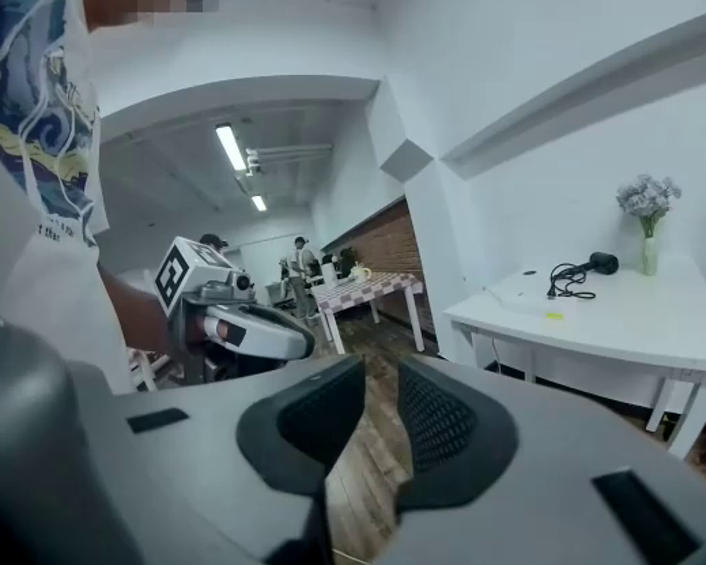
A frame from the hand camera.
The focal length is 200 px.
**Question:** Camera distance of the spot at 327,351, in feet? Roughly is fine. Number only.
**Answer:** 9

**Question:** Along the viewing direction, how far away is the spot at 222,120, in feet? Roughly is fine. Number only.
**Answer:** 7

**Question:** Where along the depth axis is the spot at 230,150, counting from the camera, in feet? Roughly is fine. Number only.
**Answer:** 8

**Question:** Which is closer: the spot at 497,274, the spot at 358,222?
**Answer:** spot at 497,274

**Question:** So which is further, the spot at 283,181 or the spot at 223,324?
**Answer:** spot at 283,181

